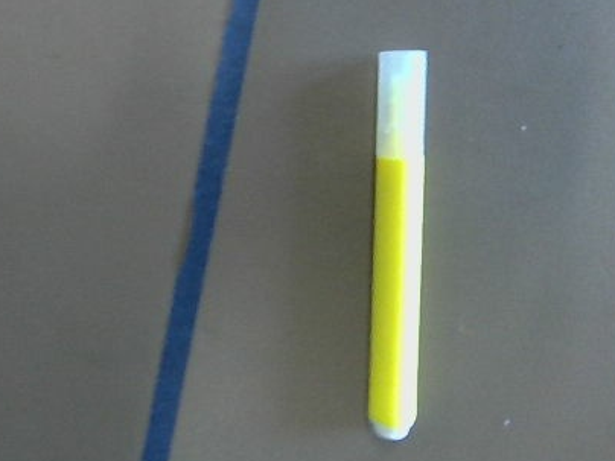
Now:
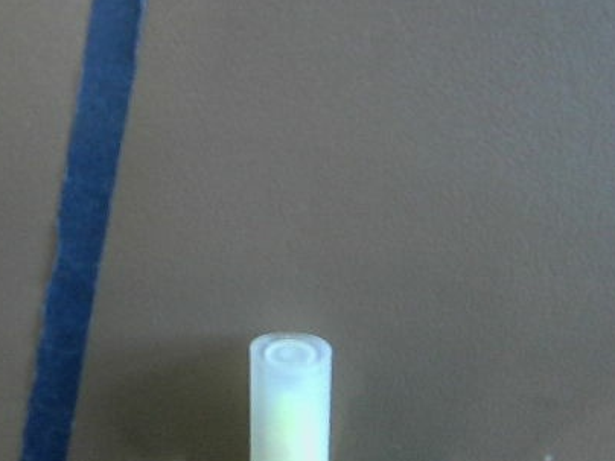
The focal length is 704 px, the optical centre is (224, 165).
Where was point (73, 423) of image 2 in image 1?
[237, 117]
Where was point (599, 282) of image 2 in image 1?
[549, 14]
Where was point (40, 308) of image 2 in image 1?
[220, 41]
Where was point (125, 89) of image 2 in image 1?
out of view
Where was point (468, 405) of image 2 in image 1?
[477, 96]
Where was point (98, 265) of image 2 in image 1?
[255, 13]
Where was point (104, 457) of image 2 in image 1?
[255, 139]
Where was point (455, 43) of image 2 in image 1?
out of view
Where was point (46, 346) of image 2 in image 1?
[222, 66]
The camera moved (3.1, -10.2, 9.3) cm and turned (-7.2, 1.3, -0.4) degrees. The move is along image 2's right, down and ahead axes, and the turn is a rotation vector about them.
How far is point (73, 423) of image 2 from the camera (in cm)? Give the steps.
Same point in image 1: (237, 117)
Lens distortion: small
With the camera's turn undone = (237, 117) rotated by (7.2, -1.3, 0.4) degrees = (222, 27)
Shift in y = 27 - 423 = -396 px
Pixels from centre = 27 - 165 = -138 px
Depth = (focal length × move down - pixels from centre × move ahead) / shift = (704 × (-10.2) - (-138) × 9.3) / (-396) = (-7180.8 - (-1283.4)) / (-396) = -5897.4 / (-396) = 14.9 cm
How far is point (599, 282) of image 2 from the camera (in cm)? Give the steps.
Same point in image 1: (549, 14)
Lens distortion: small
With the camera's turn undone = (549, 14) rotated by (7.2, -1.3, 0.4) degrees = (542, -77)
Shift in y = -77 - 282 = -359 px
Pixels from centre = -77 - 165 = -242 px
Depth = (focal length × move down - pixels from centre × move ahead) / shift = (704 × (-10.2) - (-242) × 9.3) / (-359) = (-7180.8 - (-2250.6)) / (-359) = -4930.2 / (-359) = 13.7 cm
